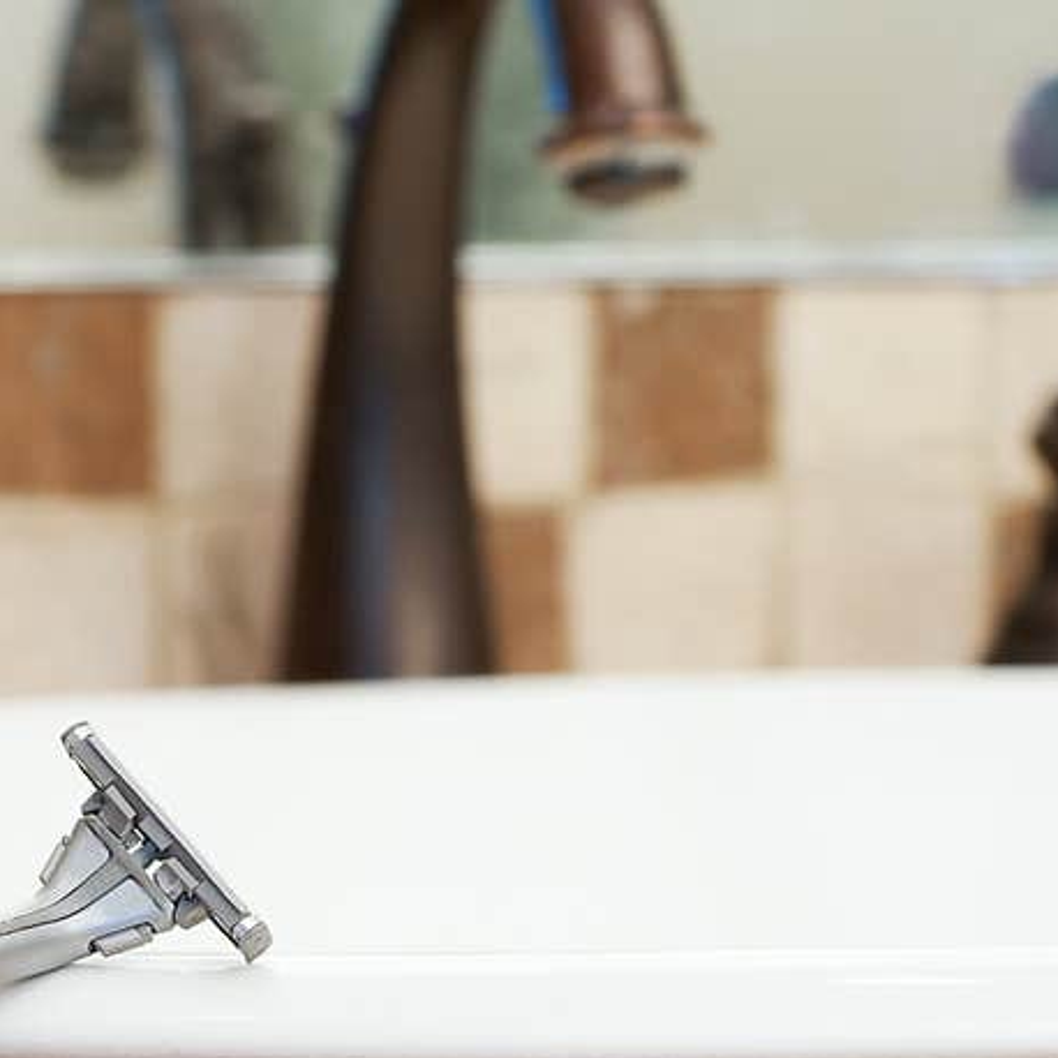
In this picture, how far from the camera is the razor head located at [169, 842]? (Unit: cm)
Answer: Around 51.2cm.
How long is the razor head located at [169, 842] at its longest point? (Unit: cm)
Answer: Roughly 4.7cm.
